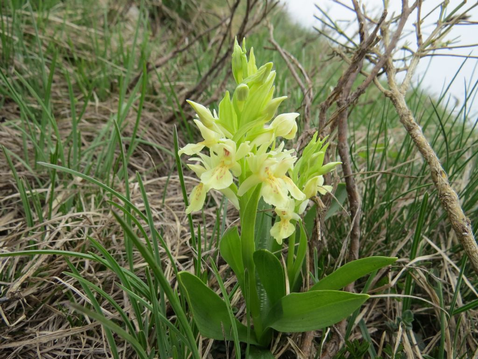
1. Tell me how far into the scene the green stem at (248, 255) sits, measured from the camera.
Approx. 24.0 cm.
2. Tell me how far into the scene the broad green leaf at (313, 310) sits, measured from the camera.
Approx. 22.2 cm.
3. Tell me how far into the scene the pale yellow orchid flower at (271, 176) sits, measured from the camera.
Approx. 22.6 cm.
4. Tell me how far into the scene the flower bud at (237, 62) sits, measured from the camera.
Approx. 23.1 cm.
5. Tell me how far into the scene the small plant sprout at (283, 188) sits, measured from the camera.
Approx. 22.7 cm.
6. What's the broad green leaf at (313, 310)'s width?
Approx. 1.9 cm.
